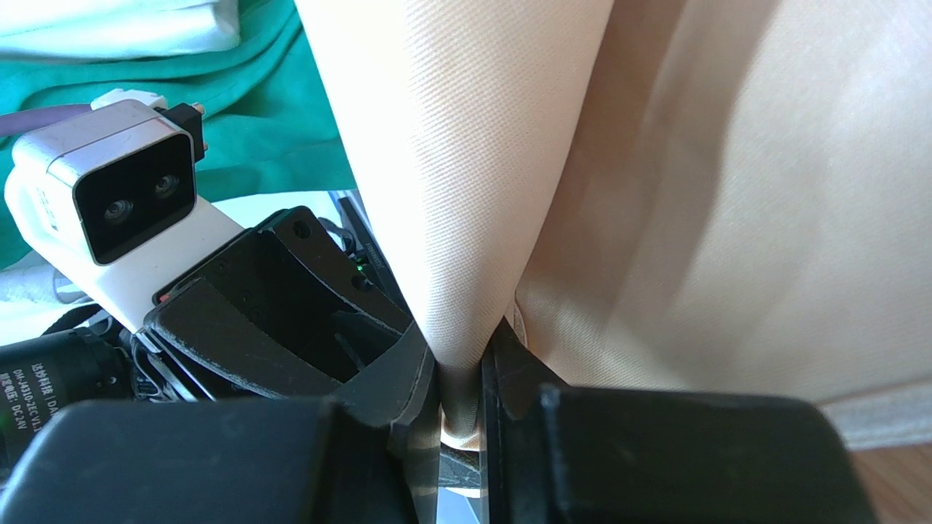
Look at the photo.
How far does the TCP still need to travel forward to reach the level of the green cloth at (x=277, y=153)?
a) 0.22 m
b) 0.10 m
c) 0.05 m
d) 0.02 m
b) 0.10 m
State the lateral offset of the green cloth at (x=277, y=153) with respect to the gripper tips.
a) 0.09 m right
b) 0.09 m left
b) 0.09 m left
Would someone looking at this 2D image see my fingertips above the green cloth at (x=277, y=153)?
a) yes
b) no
b) no
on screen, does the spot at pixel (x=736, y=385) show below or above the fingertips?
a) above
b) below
b) below
